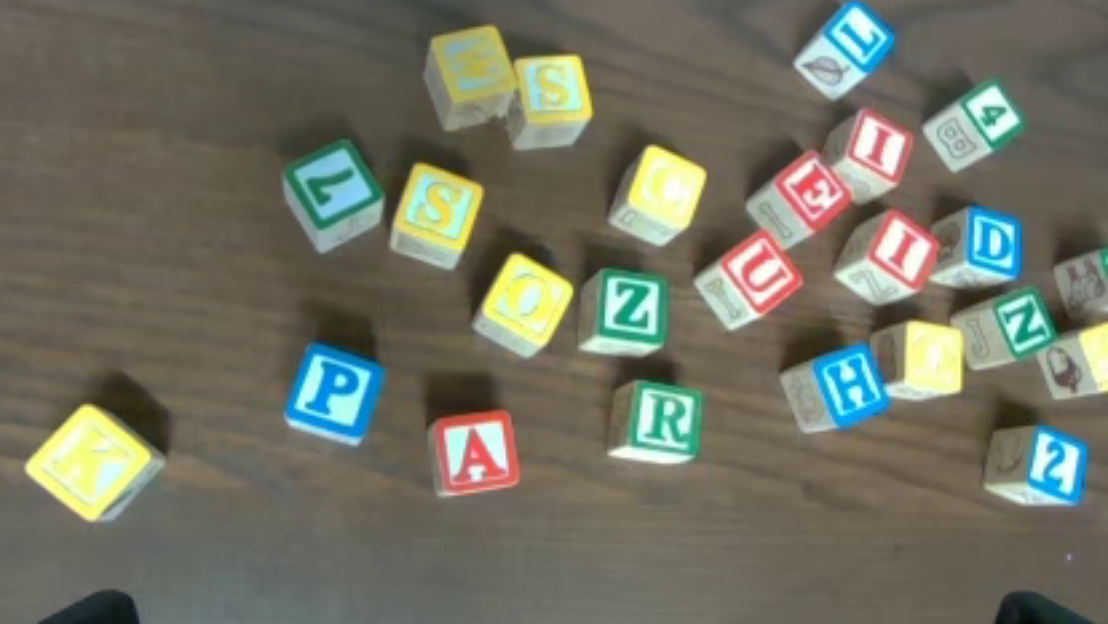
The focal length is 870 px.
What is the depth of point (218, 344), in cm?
34.8
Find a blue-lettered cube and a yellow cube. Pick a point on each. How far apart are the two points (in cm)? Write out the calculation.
Blue-lettered cube: pixel (341, 378), depth ≈ 32.7 cm
Yellow cube: pixel (440, 196), depth ≈ 35.1 cm
Difference across the image ≈ 8.0 cm
Depth difference = 35.1 - 32.7 = 2.4 cm
Total distance = √(difference across the image² + depth difference²) = √(8.0² + 2.4²) = 8.4 cm
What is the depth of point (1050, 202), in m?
0.47
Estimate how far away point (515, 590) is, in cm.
35.8
